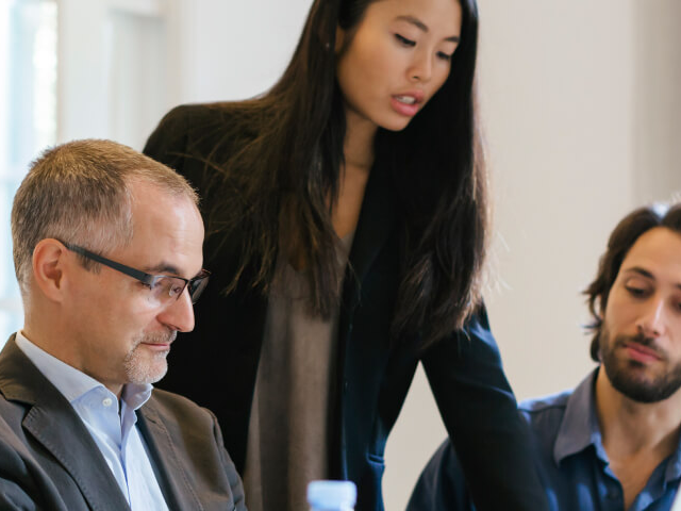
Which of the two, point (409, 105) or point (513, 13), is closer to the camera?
point (409, 105)

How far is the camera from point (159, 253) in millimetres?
1540

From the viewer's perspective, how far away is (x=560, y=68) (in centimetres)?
361

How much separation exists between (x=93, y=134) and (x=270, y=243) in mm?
1372

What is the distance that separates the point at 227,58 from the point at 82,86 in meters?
0.57

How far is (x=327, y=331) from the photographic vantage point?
195 cm

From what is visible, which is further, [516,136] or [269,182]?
[516,136]

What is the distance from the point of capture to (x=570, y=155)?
3576 mm

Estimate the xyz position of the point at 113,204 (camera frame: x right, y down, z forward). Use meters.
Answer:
(-0.27, -0.06, 1.54)

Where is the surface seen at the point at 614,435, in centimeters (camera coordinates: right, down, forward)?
(50, 33, 242)

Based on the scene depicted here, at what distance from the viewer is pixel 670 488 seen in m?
2.33

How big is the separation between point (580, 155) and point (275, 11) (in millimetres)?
955

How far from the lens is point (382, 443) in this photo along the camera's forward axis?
207 centimetres

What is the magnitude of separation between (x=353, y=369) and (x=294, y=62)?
472 mm

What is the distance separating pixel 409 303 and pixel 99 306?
1.90ft

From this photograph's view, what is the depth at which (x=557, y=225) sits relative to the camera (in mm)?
3605

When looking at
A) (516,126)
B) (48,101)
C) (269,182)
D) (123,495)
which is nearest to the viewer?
(123,495)

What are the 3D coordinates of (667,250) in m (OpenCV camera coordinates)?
(0.63, -0.01, 2.54)

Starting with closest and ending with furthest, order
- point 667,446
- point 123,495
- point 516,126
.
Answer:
point 123,495 < point 667,446 < point 516,126

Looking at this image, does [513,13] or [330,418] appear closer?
[330,418]

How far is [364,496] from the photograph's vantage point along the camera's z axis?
2036 millimetres

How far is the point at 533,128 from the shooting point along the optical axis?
368cm

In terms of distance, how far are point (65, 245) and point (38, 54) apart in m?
1.73
